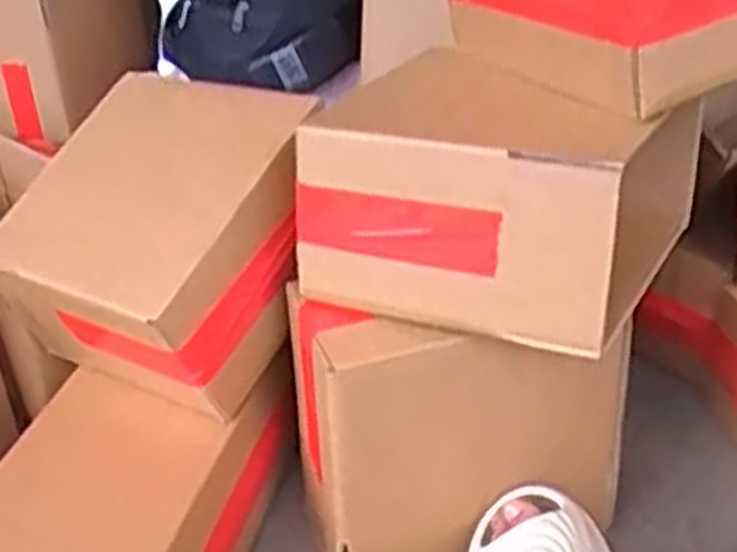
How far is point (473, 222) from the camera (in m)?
0.779
